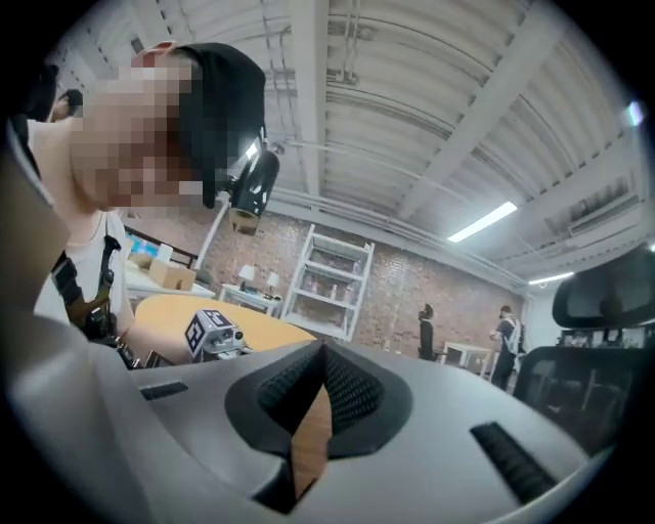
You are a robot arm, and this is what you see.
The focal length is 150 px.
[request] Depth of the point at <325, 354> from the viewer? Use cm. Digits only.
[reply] 10.0
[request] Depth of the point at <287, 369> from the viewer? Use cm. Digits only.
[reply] 7.6
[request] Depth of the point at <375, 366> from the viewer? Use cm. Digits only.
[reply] 7.3
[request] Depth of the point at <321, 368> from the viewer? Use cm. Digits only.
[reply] 9.8
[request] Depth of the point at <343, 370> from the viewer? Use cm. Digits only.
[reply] 8.4
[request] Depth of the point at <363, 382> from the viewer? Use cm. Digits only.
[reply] 7.1
